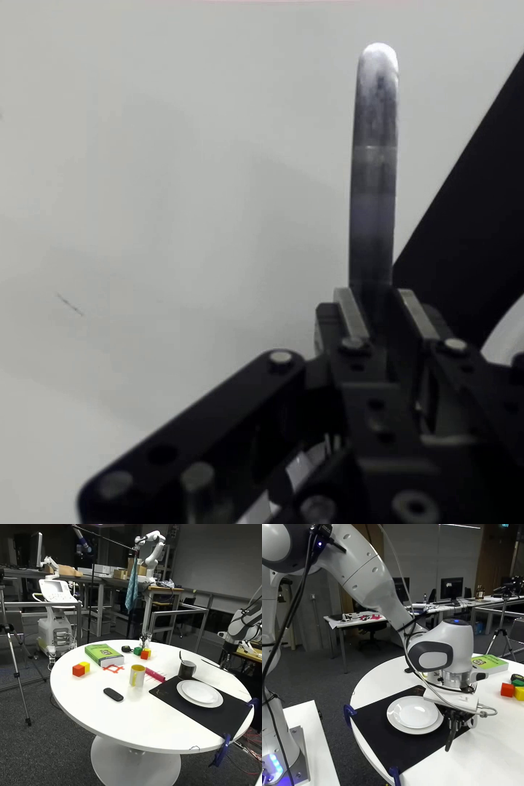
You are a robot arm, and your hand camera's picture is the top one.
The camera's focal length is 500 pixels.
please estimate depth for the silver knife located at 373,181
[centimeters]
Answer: 16.3 cm.
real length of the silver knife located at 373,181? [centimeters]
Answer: 7.9 cm.
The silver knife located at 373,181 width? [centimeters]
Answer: 1.5 cm.
